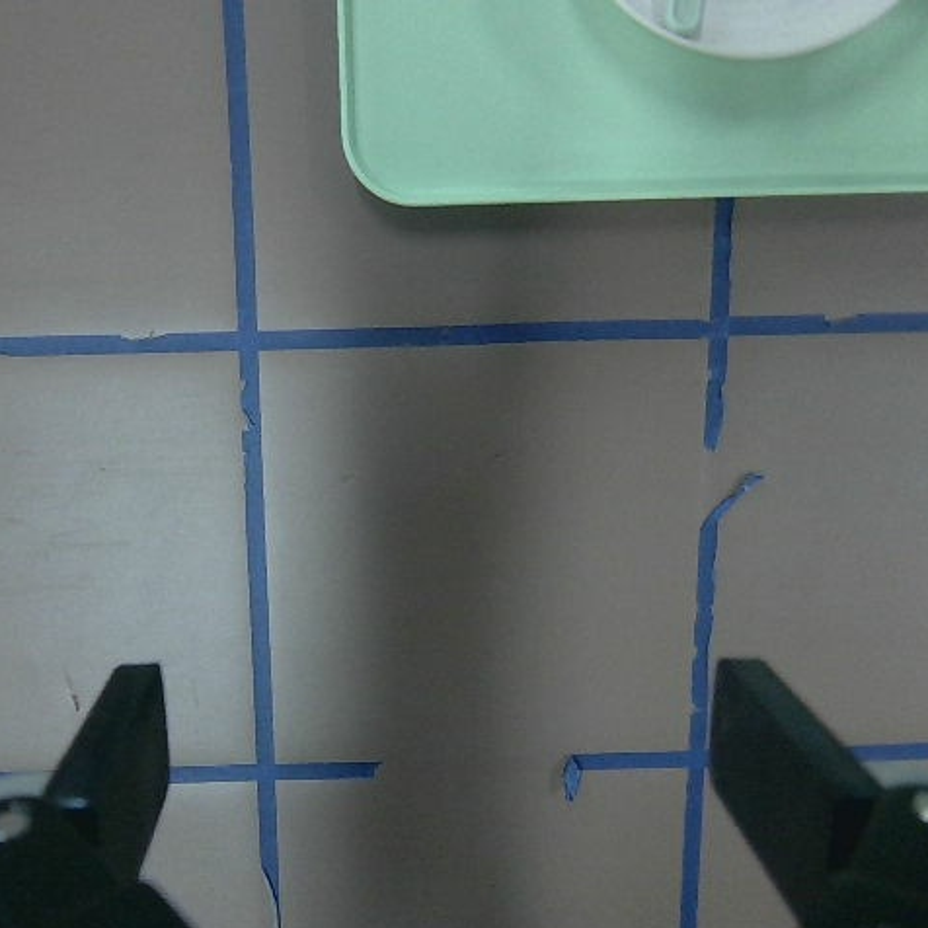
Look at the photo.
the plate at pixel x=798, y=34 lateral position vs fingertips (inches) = 7 to the right
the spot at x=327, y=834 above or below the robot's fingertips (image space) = below
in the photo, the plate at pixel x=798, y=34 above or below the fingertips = above
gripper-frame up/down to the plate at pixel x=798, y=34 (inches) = 7 up
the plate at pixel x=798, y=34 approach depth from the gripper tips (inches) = 13
